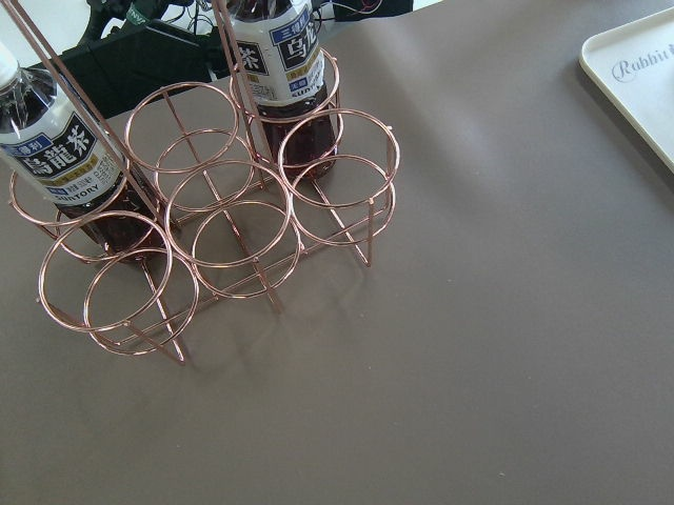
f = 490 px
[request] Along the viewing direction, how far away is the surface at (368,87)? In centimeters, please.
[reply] It's roughly 52.3 cm from the lens.
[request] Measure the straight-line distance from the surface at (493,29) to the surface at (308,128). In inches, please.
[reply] About 11.4 in.
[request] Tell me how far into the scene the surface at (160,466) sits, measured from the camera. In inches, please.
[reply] Maybe 14.9 in.
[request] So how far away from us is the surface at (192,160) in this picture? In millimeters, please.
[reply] About 494 mm from the camera.
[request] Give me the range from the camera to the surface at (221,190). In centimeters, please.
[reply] Roughly 47.9 cm.
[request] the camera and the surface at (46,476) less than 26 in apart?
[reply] Yep
